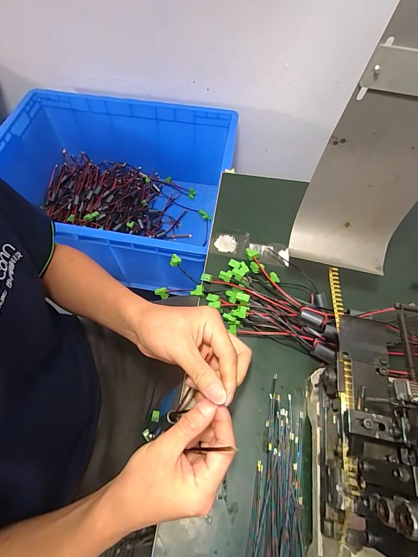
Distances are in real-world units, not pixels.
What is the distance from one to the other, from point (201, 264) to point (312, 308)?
0.724 feet

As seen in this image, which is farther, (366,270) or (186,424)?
(366,270)

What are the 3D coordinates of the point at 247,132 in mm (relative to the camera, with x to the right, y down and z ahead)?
(102, -398, 771)

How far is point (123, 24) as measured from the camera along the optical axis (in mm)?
635

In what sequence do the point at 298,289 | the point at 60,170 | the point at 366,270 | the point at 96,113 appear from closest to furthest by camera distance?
the point at 366,270, the point at 298,289, the point at 96,113, the point at 60,170

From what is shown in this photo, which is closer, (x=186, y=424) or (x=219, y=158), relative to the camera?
(x=186, y=424)

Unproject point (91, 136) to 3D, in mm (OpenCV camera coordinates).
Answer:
(-324, -392, 755)

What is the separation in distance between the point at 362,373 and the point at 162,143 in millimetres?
709

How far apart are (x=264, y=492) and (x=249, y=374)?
12.4 cm

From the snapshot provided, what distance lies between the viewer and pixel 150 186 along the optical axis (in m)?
0.82

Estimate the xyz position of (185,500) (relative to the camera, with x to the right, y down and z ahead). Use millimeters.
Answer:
(-21, 184, 238)

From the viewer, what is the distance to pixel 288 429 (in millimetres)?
343

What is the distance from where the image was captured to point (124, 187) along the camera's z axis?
774mm

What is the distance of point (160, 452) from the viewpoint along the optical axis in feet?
0.84

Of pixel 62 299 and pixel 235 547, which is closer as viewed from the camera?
pixel 235 547

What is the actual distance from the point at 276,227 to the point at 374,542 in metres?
0.45

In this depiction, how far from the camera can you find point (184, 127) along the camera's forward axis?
2.294ft

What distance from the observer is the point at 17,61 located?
703 millimetres

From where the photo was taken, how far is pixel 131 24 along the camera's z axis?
62.2 centimetres

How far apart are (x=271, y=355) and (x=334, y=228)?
0.18 meters

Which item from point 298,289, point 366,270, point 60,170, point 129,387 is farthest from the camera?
point 60,170

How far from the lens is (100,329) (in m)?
0.53

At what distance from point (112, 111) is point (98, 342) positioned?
22.18 inches
